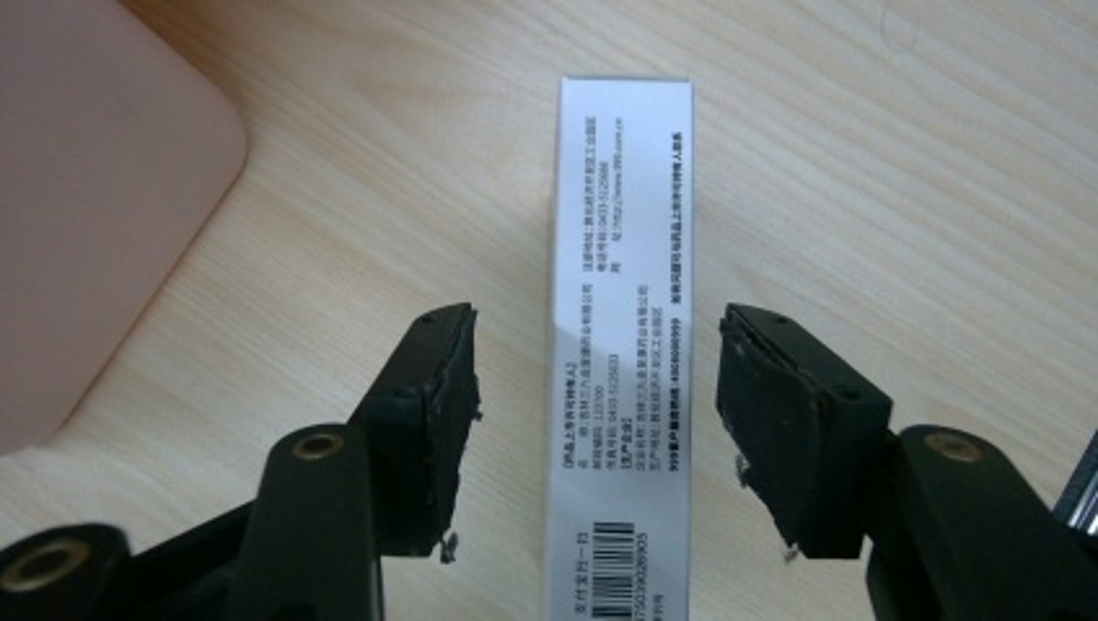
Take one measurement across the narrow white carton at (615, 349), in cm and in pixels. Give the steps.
True size: about 2.7 cm
Edges: (554, 348), (689, 351)
Size in the image = sqrt((689 - 554)^2 + (351 - 348)^2) = 135 px
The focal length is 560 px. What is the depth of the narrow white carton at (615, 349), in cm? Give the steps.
Distance = focal length * true size / size in the image = 560 * 2.7 / 135 = 11.2 cm
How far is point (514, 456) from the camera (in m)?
0.205
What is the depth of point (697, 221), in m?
0.212
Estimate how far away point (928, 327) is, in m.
0.211
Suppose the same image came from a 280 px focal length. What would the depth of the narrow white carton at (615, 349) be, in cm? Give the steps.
Distance = focal length * true size / size in the image = 280 * 2.7 / 135 = 5.6 cm
